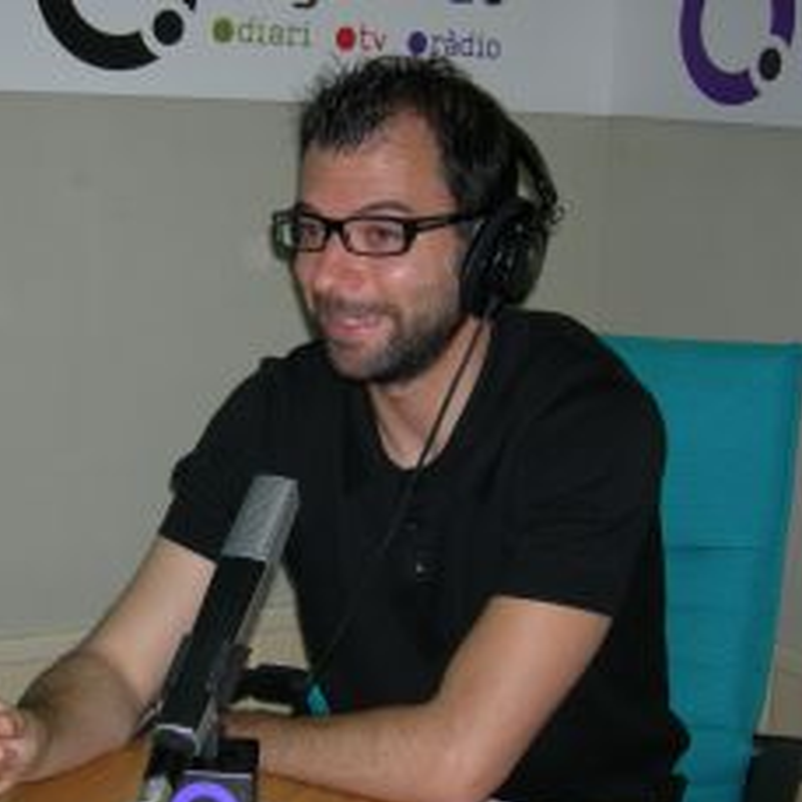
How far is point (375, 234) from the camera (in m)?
1.455
